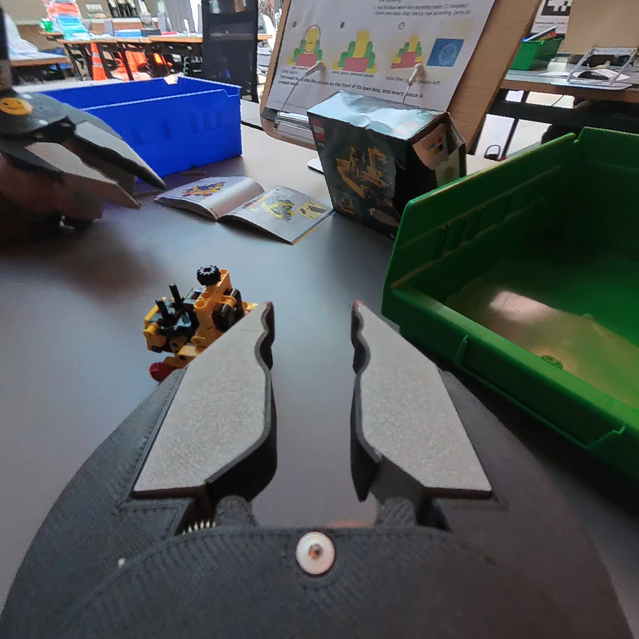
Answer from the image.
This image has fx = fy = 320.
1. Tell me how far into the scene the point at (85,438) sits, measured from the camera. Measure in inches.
About 7.4 in.
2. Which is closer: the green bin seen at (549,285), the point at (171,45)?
The green bin seen at (549,285), I think.
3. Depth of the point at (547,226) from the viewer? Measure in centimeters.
Estimated at 36.5 cm.
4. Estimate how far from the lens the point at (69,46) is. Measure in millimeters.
It's roughly 4981 mm from the lens.
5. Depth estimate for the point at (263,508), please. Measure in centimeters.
I'd estimate 16.0 cm.
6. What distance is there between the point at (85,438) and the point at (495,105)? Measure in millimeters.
Roughly 2007 mm in a straight line.
